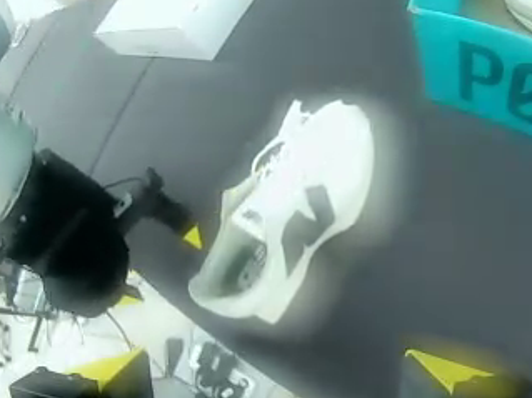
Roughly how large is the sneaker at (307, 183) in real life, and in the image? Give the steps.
Real span: about 28.3 cm
Endpoints: (211, 310), (363, 111)
Apparent span = sqrt((363 - 211)^2 + (310 - 111)^2) = 250 px
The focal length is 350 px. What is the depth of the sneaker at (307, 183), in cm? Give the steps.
Depth = focal length * real span / apparent span = 350 * 28.3 / 250 = 39.6 cm
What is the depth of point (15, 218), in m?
0.182
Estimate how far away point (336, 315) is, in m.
0.399
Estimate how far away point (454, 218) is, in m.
0.362
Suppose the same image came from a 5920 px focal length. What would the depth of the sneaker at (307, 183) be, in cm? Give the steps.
Depth = focal length * real span / apparent span = 5920 * 28.3 / 250 = 670.1 cm
